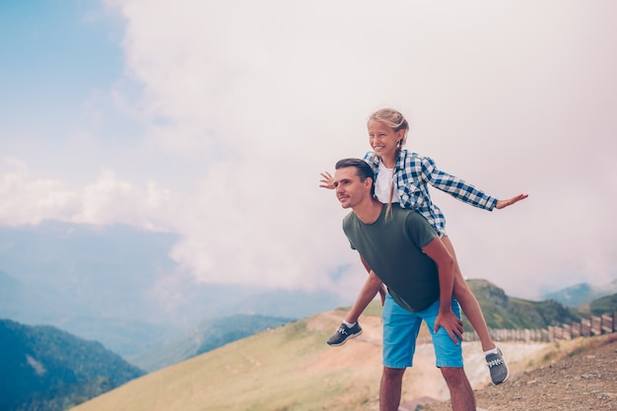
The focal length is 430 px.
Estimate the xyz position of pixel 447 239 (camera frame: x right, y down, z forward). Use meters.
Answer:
(1.32, 0.33, 4.10)

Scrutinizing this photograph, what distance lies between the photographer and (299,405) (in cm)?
1645

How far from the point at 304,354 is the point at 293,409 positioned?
1661 cm

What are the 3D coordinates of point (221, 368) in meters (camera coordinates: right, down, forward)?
(-8.59, 16.02, 42.81)

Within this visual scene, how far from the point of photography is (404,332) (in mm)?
4500

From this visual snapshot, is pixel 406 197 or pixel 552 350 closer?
pixel 406 197

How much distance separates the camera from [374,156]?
437 centimetres

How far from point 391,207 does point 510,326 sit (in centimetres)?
7308

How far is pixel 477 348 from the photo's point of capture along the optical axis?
58.5ft

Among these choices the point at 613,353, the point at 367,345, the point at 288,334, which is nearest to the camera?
the point at 613,353

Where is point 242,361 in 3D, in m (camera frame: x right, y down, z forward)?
(-6.15, 14.61, 40.75)

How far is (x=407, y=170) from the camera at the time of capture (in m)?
4.00

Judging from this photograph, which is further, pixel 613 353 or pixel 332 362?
pixel 332 362

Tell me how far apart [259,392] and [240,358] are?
2012cm

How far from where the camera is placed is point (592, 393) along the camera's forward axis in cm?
694

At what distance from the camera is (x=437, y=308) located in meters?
4.13

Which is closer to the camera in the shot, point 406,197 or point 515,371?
point 406,197

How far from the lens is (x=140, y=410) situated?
152ft

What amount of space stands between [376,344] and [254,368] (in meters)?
15.3

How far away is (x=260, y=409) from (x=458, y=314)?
1733 cm

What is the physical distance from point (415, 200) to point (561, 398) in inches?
214

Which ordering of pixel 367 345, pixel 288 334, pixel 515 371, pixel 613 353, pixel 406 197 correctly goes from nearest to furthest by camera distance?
pixel 406 197
pixel 613 353
pixel 515 371
pixel 367 345
pixel 288 334

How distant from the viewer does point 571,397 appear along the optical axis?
6.99 m
